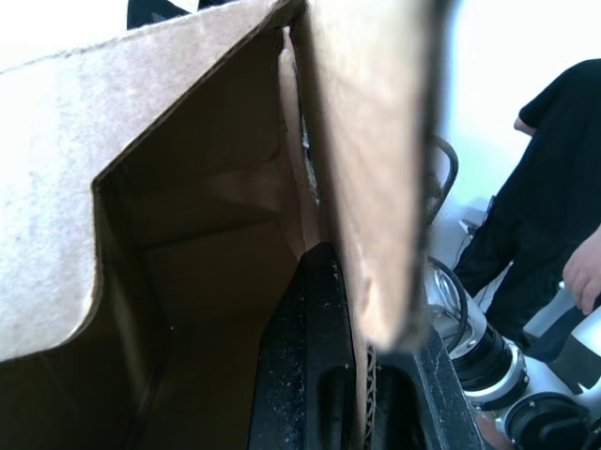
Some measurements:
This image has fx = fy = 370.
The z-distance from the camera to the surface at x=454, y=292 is 27.5 cm.
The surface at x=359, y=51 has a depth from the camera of 6.1 cm.
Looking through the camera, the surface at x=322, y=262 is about 7.9 cm away.
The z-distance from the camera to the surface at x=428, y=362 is 6.2 cm.
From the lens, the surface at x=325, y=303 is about 6.9 cm away.
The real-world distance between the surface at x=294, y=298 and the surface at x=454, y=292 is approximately 23.6 cm.
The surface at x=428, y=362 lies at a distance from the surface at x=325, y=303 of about 2.0 cm.
